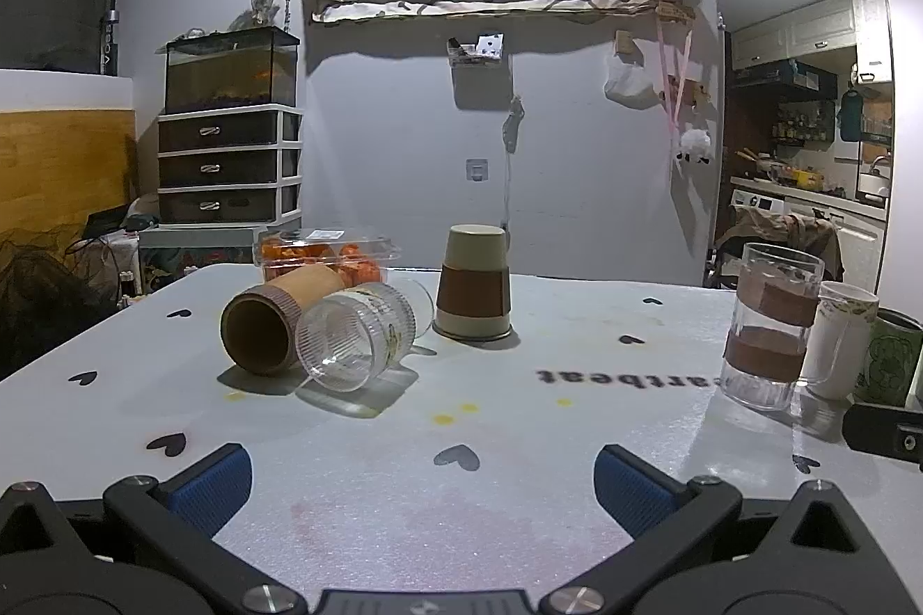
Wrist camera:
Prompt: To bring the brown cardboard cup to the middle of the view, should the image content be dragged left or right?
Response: right

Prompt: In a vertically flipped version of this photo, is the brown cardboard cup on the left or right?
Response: left

